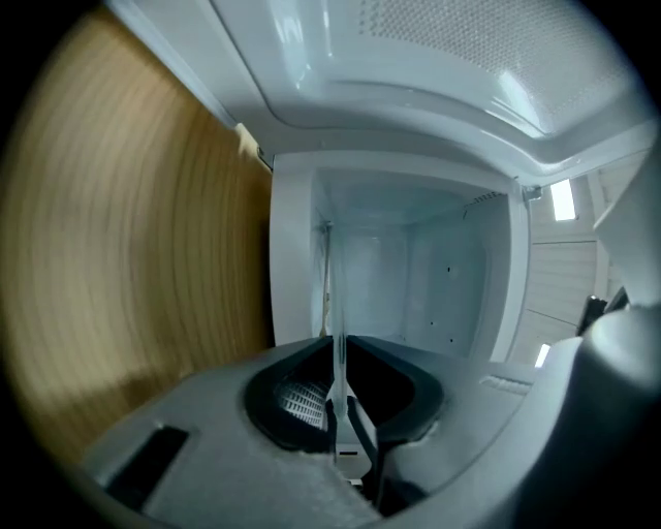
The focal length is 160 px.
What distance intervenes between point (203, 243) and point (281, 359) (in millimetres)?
74

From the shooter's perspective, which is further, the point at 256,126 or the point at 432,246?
the point at 432,246

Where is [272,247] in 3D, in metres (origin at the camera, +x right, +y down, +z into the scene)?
(-0.039, -0.010, 0.099)

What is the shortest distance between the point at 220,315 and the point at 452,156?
0.18 metres

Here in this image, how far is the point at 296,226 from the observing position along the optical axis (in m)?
0.10

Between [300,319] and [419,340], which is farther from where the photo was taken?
[419,340]

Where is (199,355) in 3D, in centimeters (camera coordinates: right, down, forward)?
(-7.4, 5.2, 6.4)

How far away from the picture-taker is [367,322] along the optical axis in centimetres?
33.8

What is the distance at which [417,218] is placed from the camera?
0.829 ft

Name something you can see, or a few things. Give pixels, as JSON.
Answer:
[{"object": "glass turntable plate", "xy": [333, 301]}]

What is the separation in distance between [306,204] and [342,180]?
3.8cm

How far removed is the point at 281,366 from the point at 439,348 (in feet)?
0.80

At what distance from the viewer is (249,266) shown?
0.379ft

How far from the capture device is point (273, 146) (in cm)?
8.3

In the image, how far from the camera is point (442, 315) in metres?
0.20

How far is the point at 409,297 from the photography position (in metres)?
0.31

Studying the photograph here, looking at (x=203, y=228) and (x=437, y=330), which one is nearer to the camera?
(x=203, y=228)

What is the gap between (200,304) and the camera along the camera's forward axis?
0.228ft
